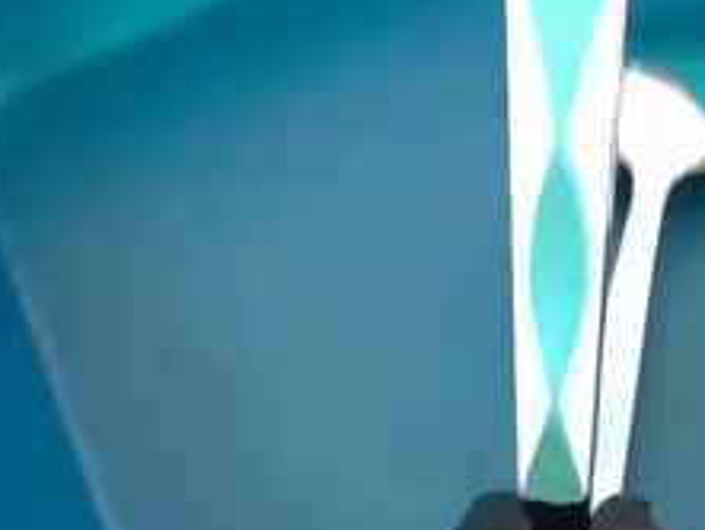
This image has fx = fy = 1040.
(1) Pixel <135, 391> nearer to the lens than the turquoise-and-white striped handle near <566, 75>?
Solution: No
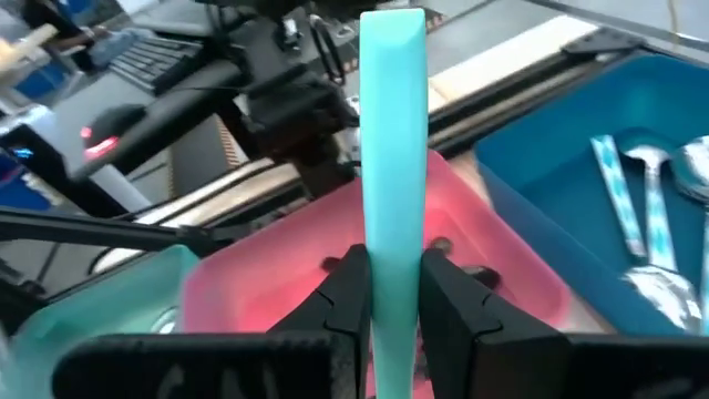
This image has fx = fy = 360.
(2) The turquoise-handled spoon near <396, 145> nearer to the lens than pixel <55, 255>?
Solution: Yes
